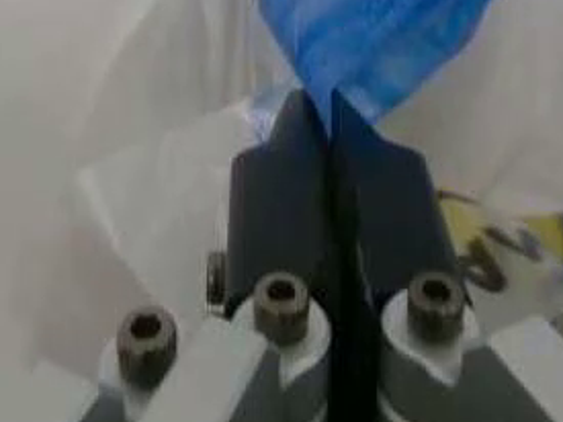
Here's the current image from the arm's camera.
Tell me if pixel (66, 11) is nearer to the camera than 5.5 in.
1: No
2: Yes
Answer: 1
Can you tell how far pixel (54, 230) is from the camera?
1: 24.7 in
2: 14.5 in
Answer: 2
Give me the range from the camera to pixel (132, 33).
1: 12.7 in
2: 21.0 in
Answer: 1
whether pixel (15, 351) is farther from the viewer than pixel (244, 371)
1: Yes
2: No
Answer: 1
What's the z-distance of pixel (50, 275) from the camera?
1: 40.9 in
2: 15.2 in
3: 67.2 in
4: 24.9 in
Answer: 2
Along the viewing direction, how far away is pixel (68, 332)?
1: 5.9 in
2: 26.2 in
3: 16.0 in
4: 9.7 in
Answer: 3
